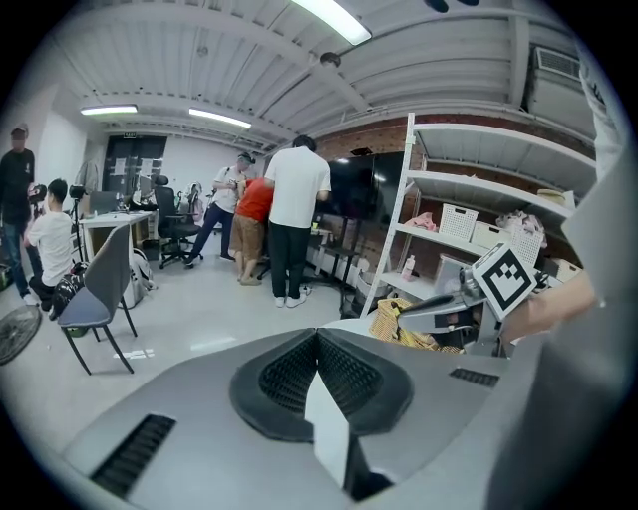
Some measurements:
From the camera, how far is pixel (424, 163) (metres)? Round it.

1.32

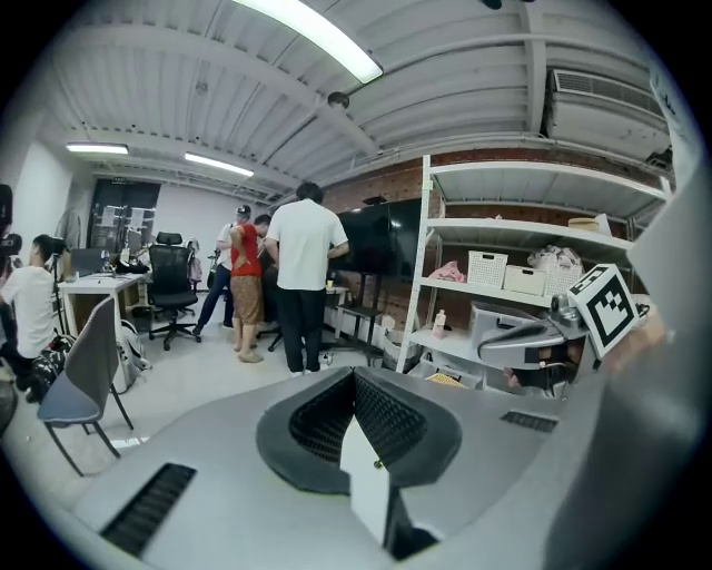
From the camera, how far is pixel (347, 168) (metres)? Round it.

2.79

